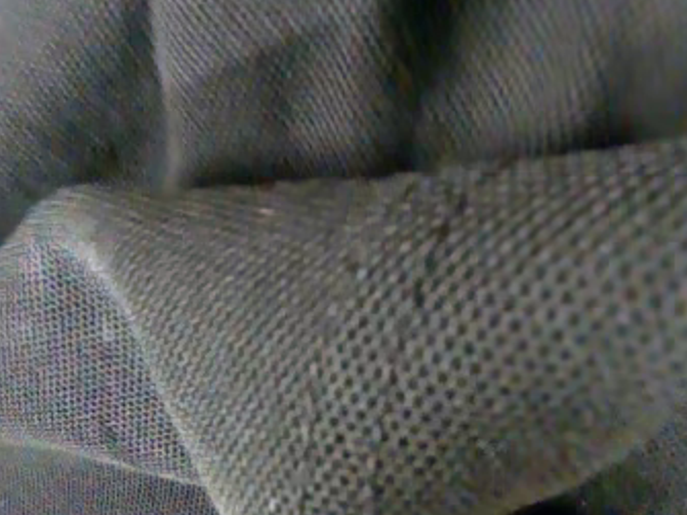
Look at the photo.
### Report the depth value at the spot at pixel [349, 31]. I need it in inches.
3.1 in, roughly.

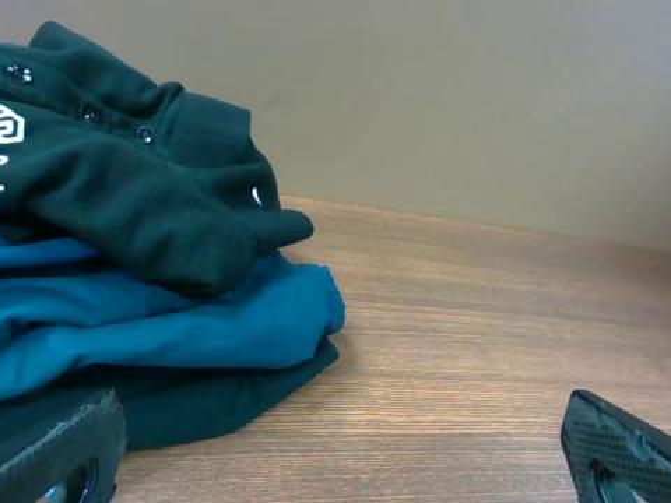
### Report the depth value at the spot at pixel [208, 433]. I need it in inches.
10.8 in, roughly.

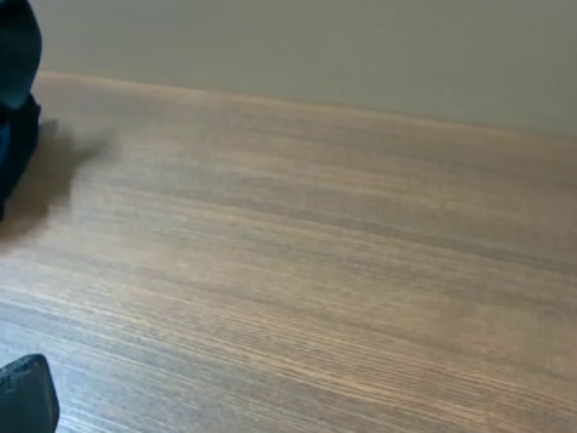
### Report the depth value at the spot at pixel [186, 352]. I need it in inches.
13.8 in, roughly.

